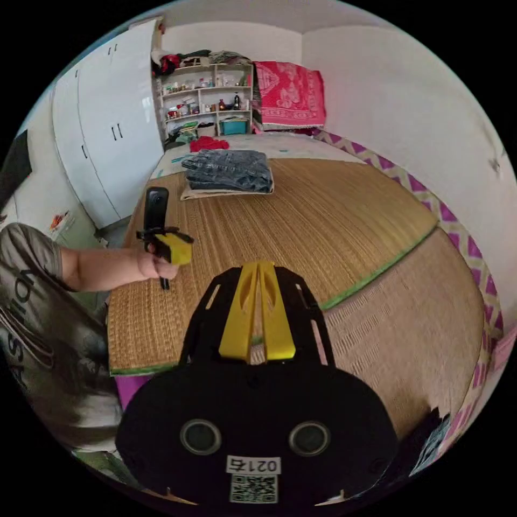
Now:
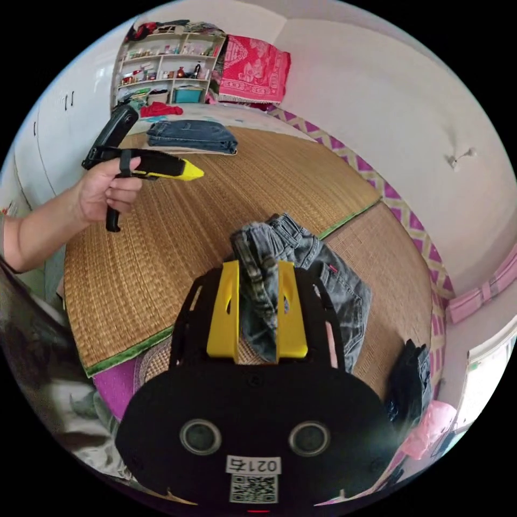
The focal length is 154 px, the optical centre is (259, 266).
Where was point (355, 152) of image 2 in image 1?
[406, 170]
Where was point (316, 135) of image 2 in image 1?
[364, 156]
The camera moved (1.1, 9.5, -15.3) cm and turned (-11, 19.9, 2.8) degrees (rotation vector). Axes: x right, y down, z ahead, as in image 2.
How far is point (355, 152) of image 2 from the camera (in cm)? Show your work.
In image 1: (406, 170)
Lens distortion: too large to triangulate
Depth ~ 168.1 cm
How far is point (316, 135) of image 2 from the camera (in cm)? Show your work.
In image 1: (364, 156)
Lens distortion: too large to triangulate
Depth ~ 196.4 cm
